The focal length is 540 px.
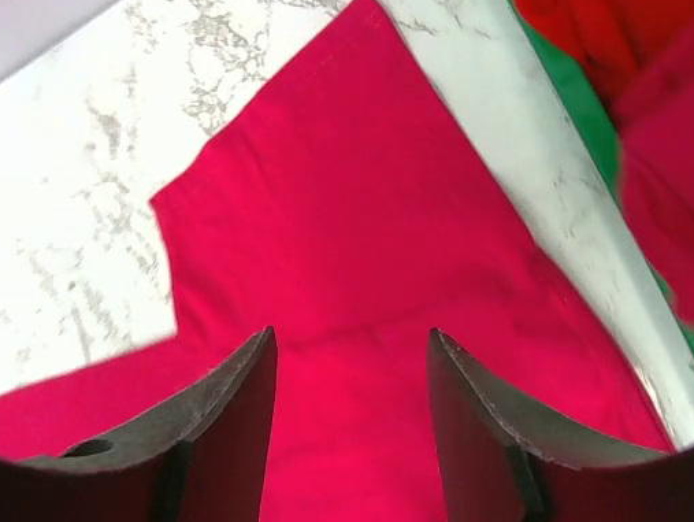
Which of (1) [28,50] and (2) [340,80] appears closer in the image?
(2) [340,80]

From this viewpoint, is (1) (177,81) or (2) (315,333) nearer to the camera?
(2) (315,333)

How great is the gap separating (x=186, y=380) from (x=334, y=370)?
0.330 ft

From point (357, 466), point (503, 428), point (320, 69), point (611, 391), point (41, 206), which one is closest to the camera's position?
point (503, 428)

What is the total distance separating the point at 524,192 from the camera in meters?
0.27

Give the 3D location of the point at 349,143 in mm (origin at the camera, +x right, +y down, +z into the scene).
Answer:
(2, -65, 299)

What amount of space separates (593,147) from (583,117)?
0.040 feet

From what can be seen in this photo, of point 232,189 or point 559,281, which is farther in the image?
point 232,189

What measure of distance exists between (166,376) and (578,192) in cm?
26.2

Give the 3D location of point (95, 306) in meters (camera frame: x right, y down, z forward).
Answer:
(-0.173, 0.031, 0.369)

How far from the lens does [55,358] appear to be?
14.99 inches

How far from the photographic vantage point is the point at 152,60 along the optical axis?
36.1 centimetres

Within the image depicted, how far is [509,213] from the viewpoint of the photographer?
0.27 metres

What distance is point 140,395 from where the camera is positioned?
0.34m

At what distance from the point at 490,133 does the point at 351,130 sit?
76mm

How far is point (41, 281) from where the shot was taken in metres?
0.39

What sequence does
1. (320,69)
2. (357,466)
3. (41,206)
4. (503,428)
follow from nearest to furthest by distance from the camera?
(503,428) < (357,466) < (320,69) < (41,206)

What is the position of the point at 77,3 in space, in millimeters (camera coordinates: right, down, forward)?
(-184, -176, 369)

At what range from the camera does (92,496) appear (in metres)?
0.05

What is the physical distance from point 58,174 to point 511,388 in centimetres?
38.3

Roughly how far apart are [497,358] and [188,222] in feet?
0.67

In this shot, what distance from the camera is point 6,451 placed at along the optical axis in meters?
0.39

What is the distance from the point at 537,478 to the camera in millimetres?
60
